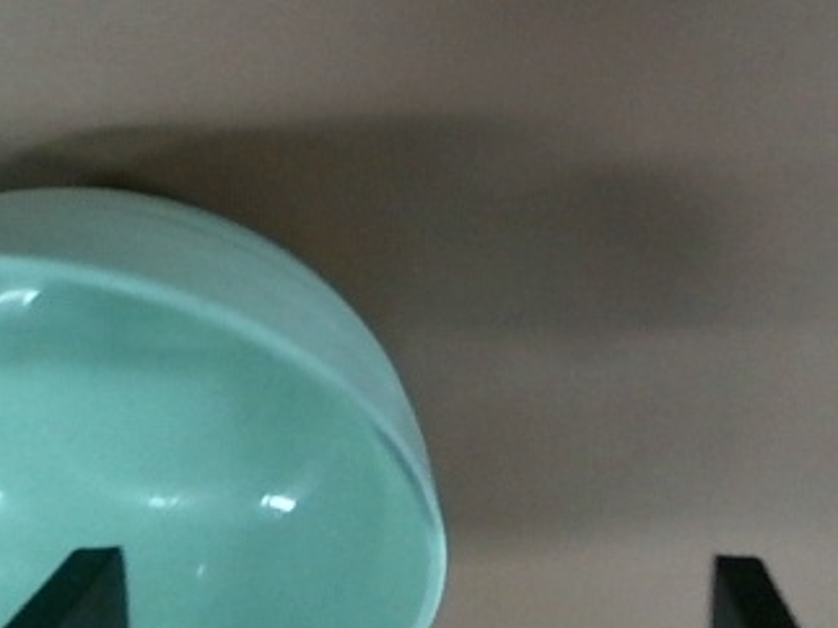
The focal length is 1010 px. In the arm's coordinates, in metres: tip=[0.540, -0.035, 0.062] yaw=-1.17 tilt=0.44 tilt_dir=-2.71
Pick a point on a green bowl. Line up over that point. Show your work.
Green bowl: pixel (35, 374)
Going straight down, the gripper lands at: (429, 527)
Error right in the picture ≈ -0.087 m
Error up in the picture ≈ -0.005 m, after correcting for the viewing angle (in raw pixels, the point is above the landing spot)
Picture right, in the arm's axes = (cos(yaw), sin(yaw)) = (cos(-1.17), sin(-1.17)) = (0.390, -0.921)
Picture up, in the arm's axes = (-sin(yaw), cos(yaw)) = (0.921, 0.390)
Move = error right * picture right + error up * picture up = -0.087 * (0.390, -0.921) + (-0.005) * (0.921, 0.390) = (-0.039, 0.078) m
Target = tip + move = (0.540, -0.035) + (-0.039, 0.078) = (0.501, 0.043) m
Length of the move = sqrt((-0.039)^2 + 0.078^2) = 0.087 m
Already lined up (within 0.02 m)? 0.087 >= 0.02, so no
